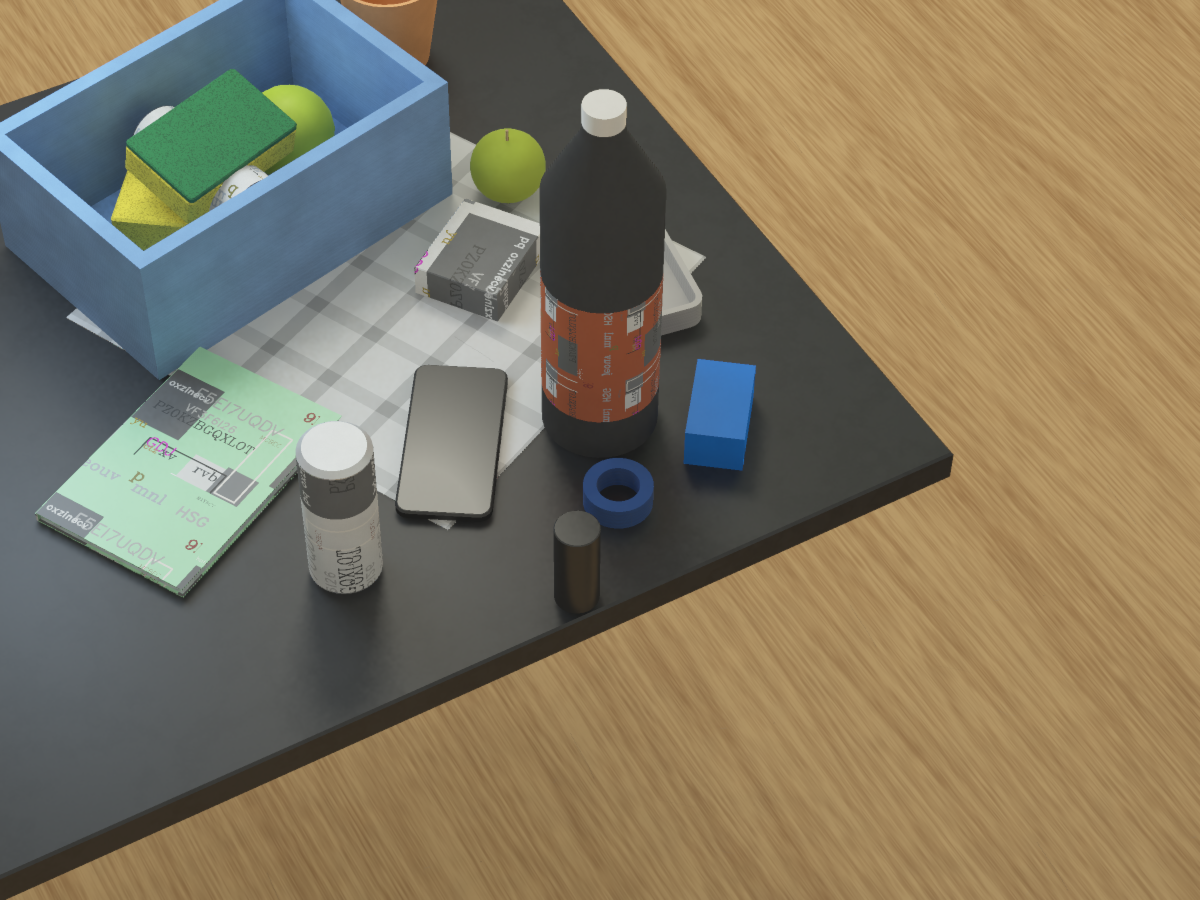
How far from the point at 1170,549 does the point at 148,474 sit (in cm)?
137.8

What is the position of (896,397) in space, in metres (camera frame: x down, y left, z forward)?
(-0.040, -0.226, 2.029)

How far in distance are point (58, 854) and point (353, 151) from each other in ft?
1.958

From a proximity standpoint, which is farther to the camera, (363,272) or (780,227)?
(780,227)

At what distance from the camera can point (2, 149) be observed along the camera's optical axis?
2.024 m

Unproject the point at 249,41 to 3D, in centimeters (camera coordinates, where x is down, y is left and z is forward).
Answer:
(-33.4, 28.7, 217.6)

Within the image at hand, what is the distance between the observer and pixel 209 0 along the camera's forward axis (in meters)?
3.540

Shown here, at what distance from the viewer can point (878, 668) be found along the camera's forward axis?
2.829 m

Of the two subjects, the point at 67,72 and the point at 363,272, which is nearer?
the point at 363,272

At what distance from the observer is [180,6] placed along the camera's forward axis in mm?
3531

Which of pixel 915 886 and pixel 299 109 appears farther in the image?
pixel 915 886

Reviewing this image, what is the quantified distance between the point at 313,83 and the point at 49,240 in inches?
11.44

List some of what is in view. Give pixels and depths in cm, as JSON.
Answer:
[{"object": "book", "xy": [186, 471], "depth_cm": 196.1}, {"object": "block", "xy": [719, 414], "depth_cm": 196.9}]

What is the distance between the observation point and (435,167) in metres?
2.132

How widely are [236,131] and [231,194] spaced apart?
0.057 metres

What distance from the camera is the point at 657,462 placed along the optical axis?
6.509ft

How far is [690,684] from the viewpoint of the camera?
2813 mm

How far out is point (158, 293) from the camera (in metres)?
1.973
